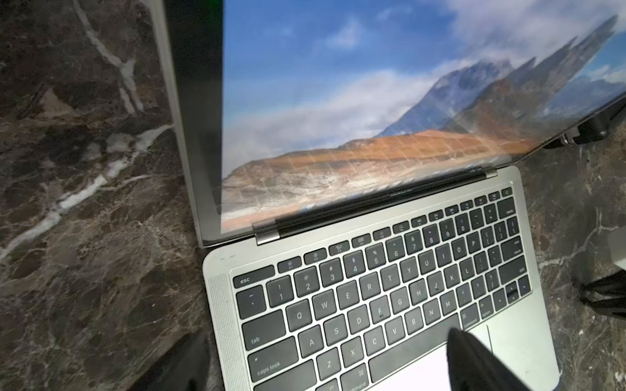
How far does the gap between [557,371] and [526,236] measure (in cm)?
13.1

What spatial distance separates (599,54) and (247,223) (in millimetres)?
194

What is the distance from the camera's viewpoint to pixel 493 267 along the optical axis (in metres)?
0.271

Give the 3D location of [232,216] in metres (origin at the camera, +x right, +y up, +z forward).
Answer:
(-0.040, -0.009, 0.152)

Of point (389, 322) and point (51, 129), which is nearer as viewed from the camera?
point (51, 129)

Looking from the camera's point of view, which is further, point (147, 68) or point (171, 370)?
point (147, 68)

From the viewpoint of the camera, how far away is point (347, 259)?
21.6 centimetres

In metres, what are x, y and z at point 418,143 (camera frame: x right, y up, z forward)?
(0.055, 0.026, 0.151)

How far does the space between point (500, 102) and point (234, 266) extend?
171 mm

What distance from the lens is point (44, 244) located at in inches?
6.32

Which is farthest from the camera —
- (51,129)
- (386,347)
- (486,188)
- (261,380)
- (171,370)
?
(486,188)

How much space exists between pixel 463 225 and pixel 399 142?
15.8cm

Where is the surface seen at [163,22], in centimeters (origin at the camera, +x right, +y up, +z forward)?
(-2.7, 2.9, 5.2)

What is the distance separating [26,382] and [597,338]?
1.696 ft

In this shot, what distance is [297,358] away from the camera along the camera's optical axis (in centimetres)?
20.1

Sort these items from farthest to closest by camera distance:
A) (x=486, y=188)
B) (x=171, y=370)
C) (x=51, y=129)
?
(x=486, y=188) → (x=51, y=129) → (x=171, y=370)

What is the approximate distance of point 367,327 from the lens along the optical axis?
22.0 cm

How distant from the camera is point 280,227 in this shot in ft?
0.660

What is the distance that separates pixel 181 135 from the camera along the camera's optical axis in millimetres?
81

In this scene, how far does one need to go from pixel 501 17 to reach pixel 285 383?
0.697 ft

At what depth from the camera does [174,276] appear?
0.182 meters

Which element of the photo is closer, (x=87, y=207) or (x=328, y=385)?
(x=87, y=207)

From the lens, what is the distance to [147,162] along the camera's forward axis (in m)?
0.178
